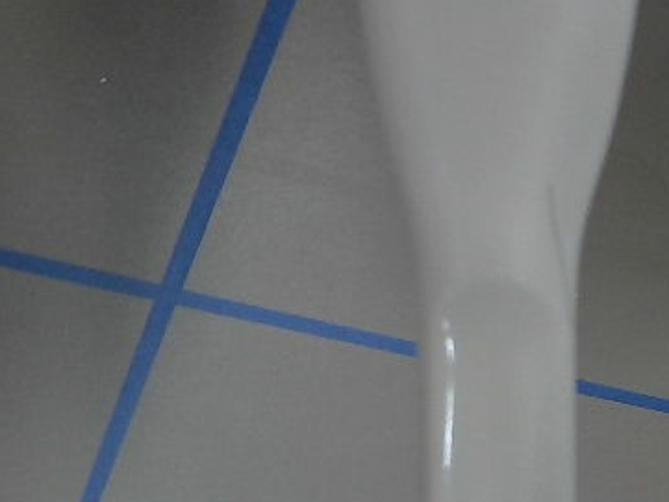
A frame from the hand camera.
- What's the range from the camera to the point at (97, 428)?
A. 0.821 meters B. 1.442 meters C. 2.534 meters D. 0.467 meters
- D.
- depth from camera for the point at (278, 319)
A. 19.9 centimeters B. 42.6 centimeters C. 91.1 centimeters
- B.
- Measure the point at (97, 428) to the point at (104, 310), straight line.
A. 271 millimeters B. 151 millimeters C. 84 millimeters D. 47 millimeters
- C.
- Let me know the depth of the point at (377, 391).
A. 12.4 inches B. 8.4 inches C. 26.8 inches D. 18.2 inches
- D.
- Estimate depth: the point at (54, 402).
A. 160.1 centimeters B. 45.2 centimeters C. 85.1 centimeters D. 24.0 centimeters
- B.
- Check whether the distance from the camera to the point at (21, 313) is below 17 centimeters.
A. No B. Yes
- A.
